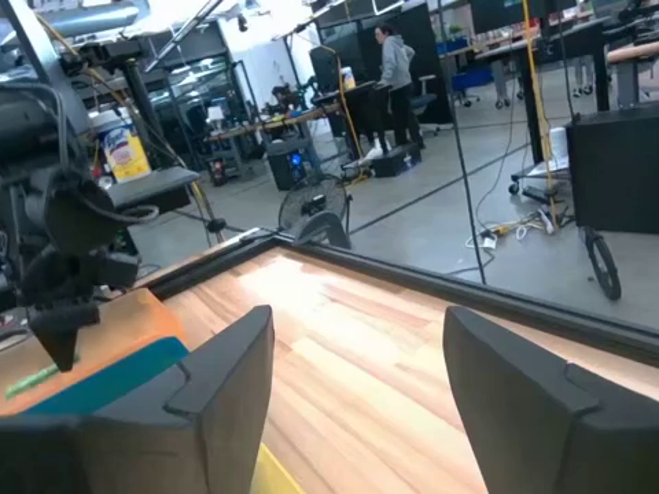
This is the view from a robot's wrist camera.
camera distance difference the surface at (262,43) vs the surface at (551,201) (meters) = 2.49
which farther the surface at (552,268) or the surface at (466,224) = surface at (466,224)
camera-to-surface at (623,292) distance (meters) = 1.66
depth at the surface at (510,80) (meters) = 4.82
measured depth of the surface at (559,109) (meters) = 3.53
